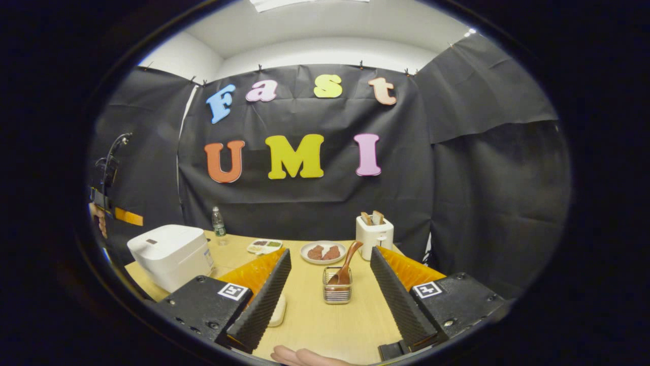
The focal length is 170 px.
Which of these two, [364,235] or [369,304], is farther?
[364,235]

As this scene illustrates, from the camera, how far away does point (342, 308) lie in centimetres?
31.9

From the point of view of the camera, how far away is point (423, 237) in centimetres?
100.6

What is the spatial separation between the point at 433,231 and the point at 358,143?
886 mm

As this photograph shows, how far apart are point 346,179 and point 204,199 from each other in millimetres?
987

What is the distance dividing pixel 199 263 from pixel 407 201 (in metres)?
1.159

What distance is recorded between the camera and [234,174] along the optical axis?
0.942m

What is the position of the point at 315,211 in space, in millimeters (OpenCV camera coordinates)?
(-70, 184, 1014)

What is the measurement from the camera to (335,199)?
1.012 meters

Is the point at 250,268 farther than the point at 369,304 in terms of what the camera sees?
No

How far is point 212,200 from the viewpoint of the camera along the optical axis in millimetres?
917

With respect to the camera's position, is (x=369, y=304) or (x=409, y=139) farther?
(x=409, y=139)

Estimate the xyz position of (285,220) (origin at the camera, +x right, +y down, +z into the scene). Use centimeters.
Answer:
(-26.7, 25.1, 101.0)

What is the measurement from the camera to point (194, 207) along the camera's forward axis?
88.1 centimetres

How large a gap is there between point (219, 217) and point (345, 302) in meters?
0.702

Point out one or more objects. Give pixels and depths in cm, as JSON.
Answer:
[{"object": "wooden spoon", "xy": [346, 264], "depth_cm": 41.9}]

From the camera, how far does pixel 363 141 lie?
100.3cm

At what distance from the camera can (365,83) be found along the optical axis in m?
1.012
